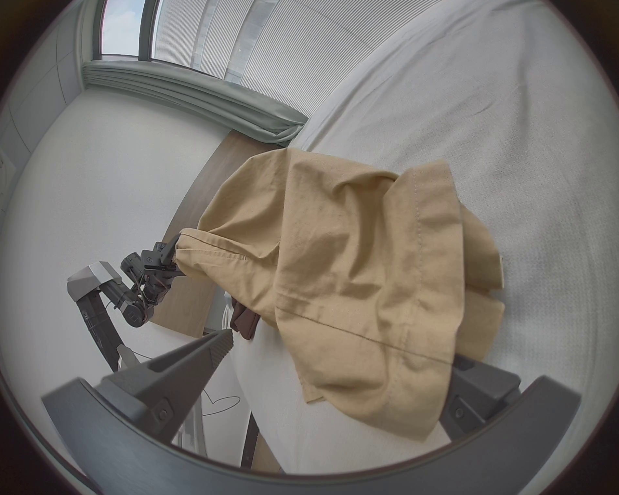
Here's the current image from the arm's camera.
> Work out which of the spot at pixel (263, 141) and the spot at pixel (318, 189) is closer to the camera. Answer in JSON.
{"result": "spot at pixel (318, 189)"}
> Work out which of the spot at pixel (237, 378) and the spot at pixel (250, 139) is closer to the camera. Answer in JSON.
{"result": "spot at pixel (237, 378)"}
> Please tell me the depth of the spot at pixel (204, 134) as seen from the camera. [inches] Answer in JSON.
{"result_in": 40.5}
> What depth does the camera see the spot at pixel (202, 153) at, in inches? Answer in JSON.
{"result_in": 39.3}
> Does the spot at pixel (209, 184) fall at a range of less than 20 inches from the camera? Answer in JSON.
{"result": false}
